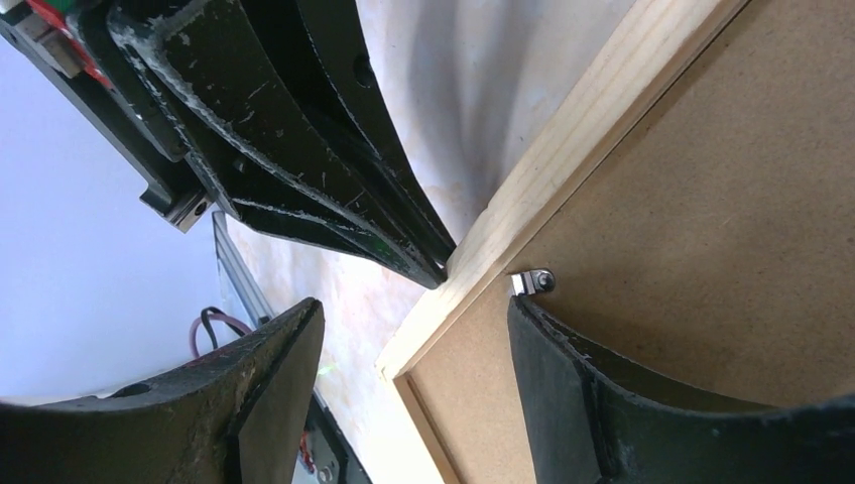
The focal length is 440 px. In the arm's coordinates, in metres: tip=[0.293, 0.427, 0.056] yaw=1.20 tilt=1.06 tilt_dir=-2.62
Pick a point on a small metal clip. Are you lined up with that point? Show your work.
Small metal clip: at (532, 281)
Spot straight below the gripper: (462, 291)
Offset right in the picture ≈ 0.025 m
Offset up in the picture ≈ 0.011 m
Picture right, in the arm's axes = (cos(yaw), sin(yaw)) = (cos(1.20), sin(1.20)) = (0.362, 0.932)
Picture up, in the arm's axes = (-sin(yaw), cos(yaw)) = (-0.932, 0.362)
Move = offset right · picture right + offset up · picture up = 0.025 · (0.362, 0.932) + 0.011 · (-0.932, 0.362) = (-0.001, 0.027) m
Target = tip + move = (0.293, 0.427) + (-0.001, 0.027) = (0.292, 0.454) m
Distance to move = √((-0.001)² + 0.027²) = 0.027 m
Lined up (within 0.02 m)? 0.027 ≥ 0.02, so no
